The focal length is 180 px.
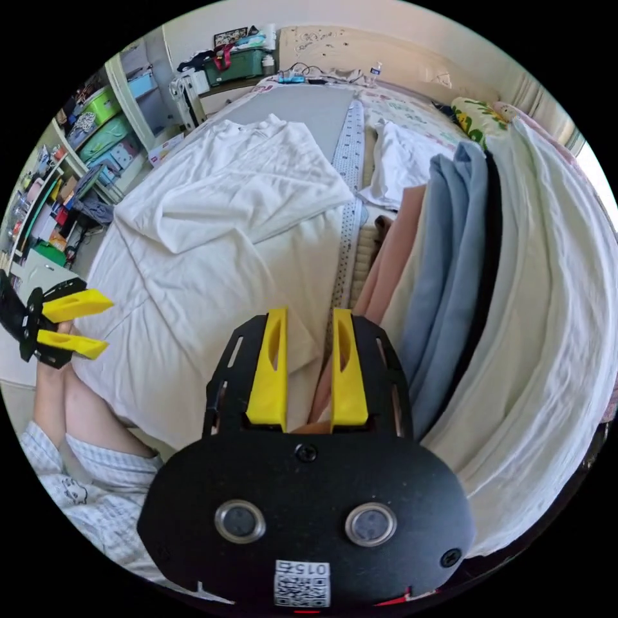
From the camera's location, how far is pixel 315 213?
0.815 ft

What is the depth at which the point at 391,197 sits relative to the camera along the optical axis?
0.279 meters

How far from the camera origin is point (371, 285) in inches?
7.95

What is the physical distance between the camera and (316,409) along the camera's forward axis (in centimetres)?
18.9

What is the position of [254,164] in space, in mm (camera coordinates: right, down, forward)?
(-118, -312, 291)

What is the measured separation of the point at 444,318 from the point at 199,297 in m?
0.269

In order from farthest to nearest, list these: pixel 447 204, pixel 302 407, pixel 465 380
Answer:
1. pixel 302 407
2. pixel 447 204
3. pixel 465 380

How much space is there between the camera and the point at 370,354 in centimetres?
8.4

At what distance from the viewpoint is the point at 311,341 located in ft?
0.687

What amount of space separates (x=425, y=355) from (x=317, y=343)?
0.399 ft

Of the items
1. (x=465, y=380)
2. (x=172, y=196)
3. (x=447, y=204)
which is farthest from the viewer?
(x=172, y=196)

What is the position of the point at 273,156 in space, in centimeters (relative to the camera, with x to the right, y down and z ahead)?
(-8.2, -34.1, 30.0)

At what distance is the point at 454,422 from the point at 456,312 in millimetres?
72

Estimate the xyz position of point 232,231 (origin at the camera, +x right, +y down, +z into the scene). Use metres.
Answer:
(-0.119, -0.126, 0.242)

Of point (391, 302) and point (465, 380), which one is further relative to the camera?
point (391, 302)

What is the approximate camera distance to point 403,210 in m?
0.174

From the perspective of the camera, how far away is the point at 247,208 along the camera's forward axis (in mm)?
251

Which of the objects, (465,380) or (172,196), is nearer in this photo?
(465,380)

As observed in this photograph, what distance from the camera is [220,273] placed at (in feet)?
0.743

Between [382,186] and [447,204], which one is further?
[382,186]

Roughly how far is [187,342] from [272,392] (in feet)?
0.654

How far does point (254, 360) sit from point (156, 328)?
9.24 inches

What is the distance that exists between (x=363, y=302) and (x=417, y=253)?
80mm
